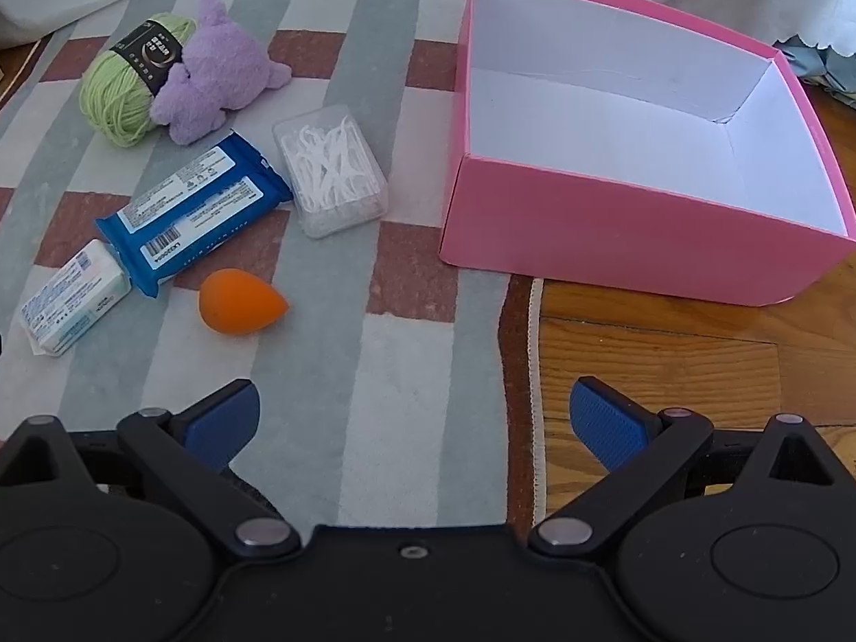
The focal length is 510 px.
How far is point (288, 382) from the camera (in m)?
0.29
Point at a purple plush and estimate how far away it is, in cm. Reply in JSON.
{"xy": [225, 67], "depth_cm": 34.2}
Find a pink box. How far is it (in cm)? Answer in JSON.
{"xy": [633, 145], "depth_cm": 40.0}
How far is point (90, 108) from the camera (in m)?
0.32
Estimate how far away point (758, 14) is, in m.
0.41
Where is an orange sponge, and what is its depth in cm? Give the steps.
Position in the image: (240, 303)
Edge pixels: (221, 332), (257, 277)
Apparent span = √((257 - 221)² + (332 - 277)²) = 66 px
Actual span ≈ 3.9 cm
Depth = focal length · actual span / apparent span = 510 · 3.9 / 66 = 30.1 cm
